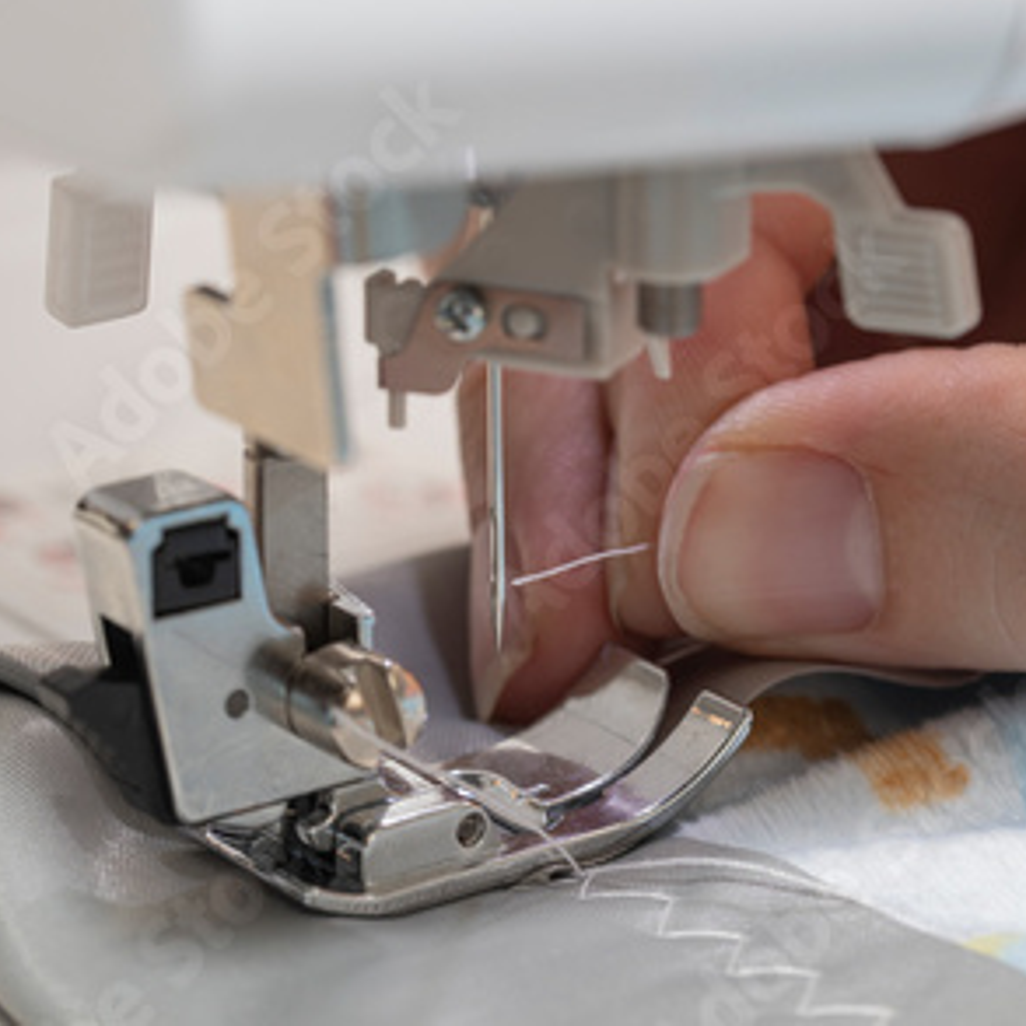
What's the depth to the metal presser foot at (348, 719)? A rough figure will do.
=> Approx. 17 cm.
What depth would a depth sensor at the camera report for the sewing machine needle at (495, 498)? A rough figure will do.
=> Approx. 20 cm.
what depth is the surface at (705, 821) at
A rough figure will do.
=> Approx. 20 cm.
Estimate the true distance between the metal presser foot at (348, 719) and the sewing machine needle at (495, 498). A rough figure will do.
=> Approx. 3 cm.
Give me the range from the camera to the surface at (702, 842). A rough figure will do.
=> Approx. 20 cm.
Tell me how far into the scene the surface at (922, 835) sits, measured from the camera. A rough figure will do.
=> Approx. 20 cm.
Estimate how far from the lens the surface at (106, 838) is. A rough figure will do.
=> Approx. 19 cm.
